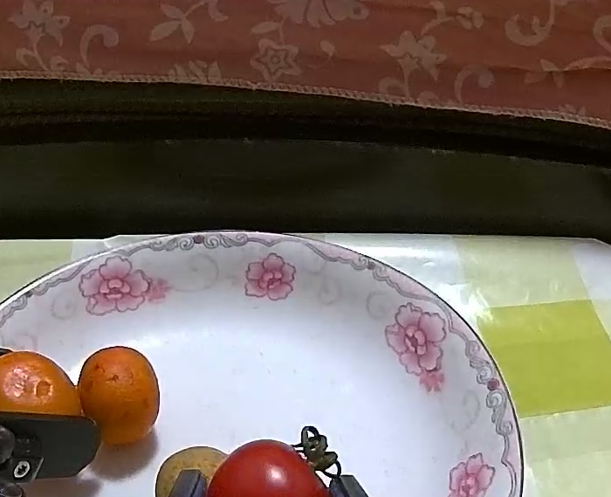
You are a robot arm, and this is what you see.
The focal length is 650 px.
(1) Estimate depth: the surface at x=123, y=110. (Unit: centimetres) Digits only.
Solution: 28.2
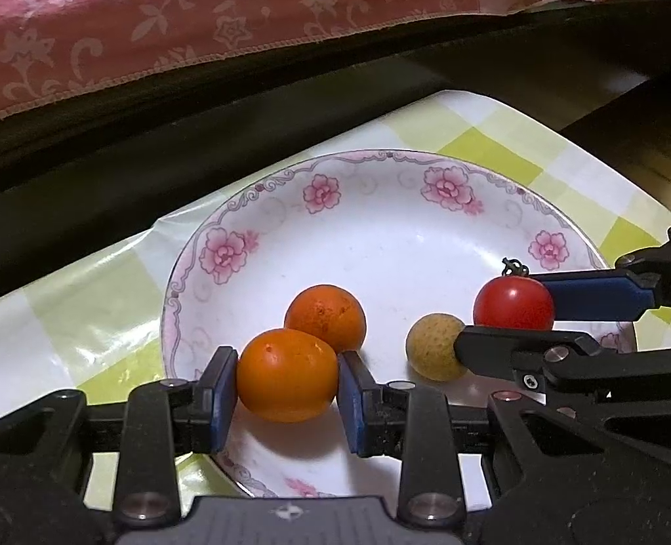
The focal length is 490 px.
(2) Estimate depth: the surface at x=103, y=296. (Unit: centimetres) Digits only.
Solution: 19.7
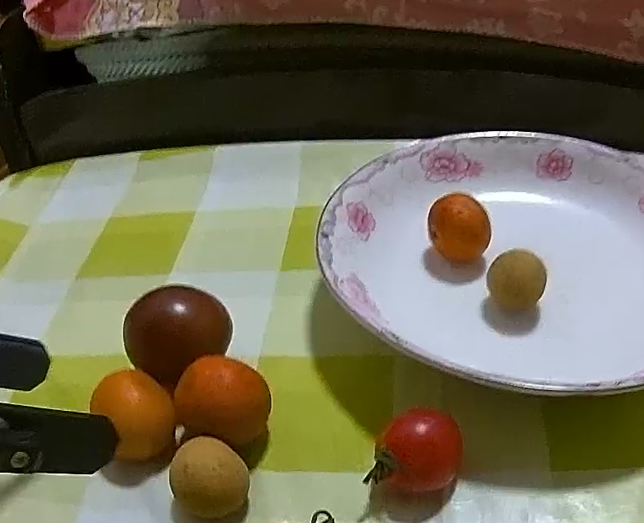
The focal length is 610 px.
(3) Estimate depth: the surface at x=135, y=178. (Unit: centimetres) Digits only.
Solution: 37.7
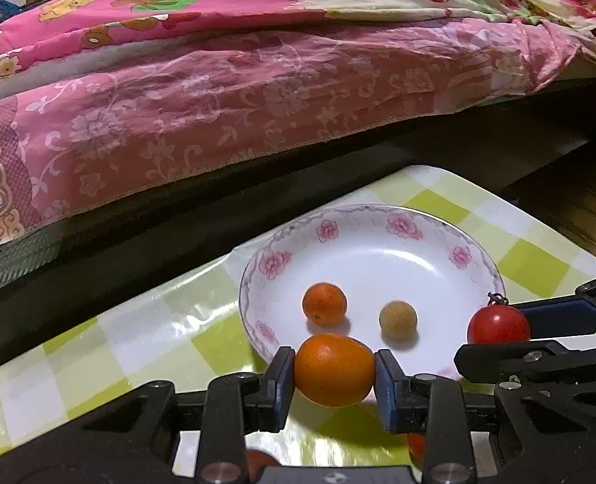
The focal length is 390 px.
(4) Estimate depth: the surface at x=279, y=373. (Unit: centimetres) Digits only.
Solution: 12.1
